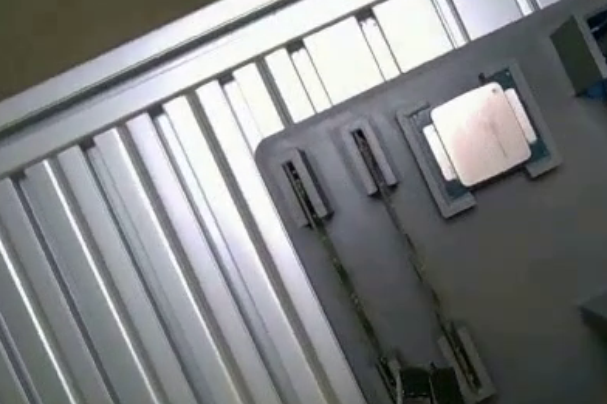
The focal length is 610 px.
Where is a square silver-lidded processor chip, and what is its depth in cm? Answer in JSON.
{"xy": [480, 136], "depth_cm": 29.3}
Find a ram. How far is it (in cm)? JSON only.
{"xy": [418, 263], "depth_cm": 30.5}
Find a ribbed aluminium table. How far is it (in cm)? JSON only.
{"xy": [72, 304], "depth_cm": 31.9}
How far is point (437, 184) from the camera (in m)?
0.296
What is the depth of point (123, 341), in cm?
31.6
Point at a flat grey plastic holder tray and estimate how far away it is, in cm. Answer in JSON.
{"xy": [565, 257], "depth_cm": 30.5}
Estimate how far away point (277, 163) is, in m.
0.285
